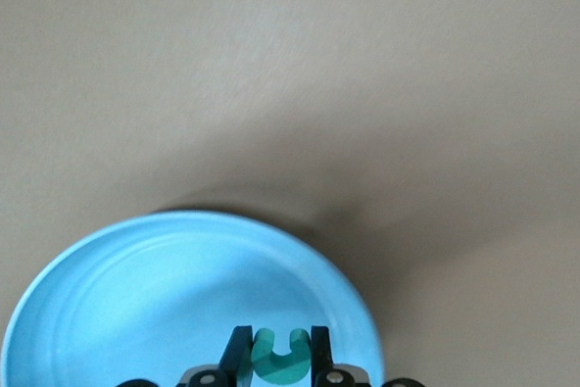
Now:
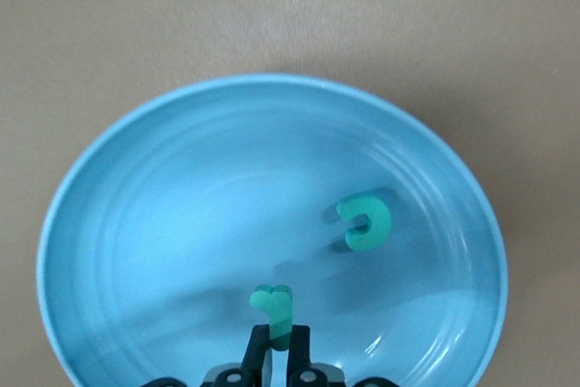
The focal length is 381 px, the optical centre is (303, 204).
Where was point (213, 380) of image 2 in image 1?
on the gripper
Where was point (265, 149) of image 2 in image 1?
[184, 257]
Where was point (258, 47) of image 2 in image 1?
[173, 180]
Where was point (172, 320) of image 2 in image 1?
out of view
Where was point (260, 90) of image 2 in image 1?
[171, 220]
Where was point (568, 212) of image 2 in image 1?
[434, 284]
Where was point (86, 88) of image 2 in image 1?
[41, 218]
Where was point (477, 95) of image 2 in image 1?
[347, 203]
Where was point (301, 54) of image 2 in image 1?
[207, 183]
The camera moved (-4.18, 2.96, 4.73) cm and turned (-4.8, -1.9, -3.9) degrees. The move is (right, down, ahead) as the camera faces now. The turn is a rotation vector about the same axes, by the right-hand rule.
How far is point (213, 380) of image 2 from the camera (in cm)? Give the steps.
Match in image 1: it moves with the camera, so can't triangulate
Depth by eye ≈ 12.4 cm
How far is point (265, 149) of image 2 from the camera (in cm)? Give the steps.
Match in image 1: (184, 257)
Lens distortion: small
Corrected for the turn = (184, 257) rotated by (4.8, 1.9, 3.9) degrees = (196, 217)
Disparity in x = 196 - 265 = -69 px
Pixels from centre = 196 - 303 = -107 px
Depth = (focal length · move right - pixels from centre · move ahead) / disparity = (381 · (-4.18) - (-107) · 4.73) / (-69) = (-1592.58 - (-506.11)) / (-69) = -1086.47 / (-69) = 15.7 cm
